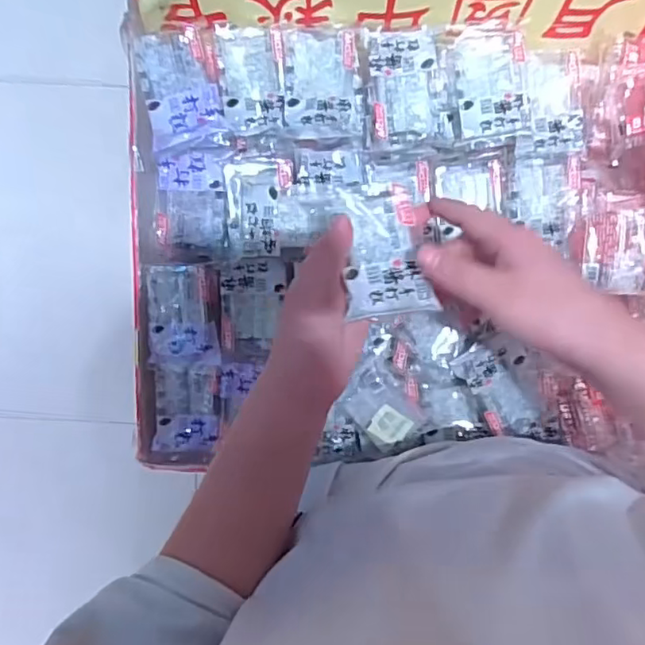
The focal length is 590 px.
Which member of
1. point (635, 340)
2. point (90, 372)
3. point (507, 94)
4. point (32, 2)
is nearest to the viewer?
point (635, 340)

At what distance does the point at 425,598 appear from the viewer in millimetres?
290

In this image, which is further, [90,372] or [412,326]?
[90,372]

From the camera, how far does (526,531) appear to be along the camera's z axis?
0.325m

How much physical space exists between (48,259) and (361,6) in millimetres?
1656

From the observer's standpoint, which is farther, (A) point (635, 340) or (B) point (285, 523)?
(B) point (285, 523)

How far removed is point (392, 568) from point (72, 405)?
186.1cm

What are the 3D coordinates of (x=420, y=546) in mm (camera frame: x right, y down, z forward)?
(55, 126, 332)

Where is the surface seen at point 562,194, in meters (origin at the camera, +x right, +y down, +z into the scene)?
(0.217, -0.116, 0.531)

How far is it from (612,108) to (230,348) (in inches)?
15.80

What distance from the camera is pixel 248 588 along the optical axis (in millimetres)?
380

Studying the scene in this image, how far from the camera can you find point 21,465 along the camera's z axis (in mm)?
1852

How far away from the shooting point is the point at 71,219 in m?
1.900

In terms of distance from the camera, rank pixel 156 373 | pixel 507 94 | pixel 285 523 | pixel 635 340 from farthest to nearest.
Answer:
pixel 156 373
pixel 507 94
pixel 285 523
pixel 635 340

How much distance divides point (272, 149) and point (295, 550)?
34.7cm

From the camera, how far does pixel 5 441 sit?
181.8 cm

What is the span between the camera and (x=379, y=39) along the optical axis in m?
0.501

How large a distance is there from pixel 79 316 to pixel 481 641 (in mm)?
1924

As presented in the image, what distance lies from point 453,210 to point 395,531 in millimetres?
220

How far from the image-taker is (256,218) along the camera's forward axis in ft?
1.708

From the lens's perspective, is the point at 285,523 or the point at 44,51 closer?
the point at 285,523

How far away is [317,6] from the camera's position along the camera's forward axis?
51.0 cm

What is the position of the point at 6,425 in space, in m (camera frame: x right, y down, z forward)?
(-0.977, 0.318, 1.821)
